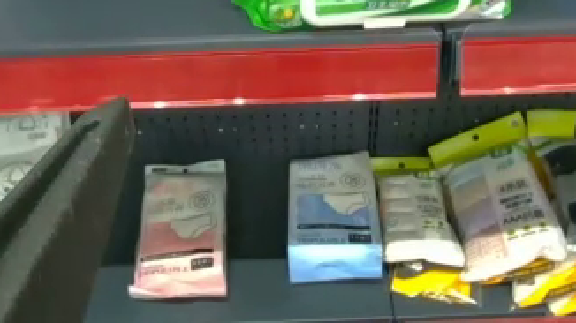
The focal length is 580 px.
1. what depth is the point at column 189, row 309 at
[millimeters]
Close to 717 millimeters.
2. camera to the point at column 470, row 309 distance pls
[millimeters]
Depth: 678 millimeters.
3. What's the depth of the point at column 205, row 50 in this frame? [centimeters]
Looks like 39.1 centimeters.
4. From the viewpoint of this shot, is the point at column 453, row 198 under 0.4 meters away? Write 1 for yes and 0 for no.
0
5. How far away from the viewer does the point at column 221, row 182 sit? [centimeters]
It's about 79.9 centimeters away.
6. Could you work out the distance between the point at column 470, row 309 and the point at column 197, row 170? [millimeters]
It's about 405 millimeters.
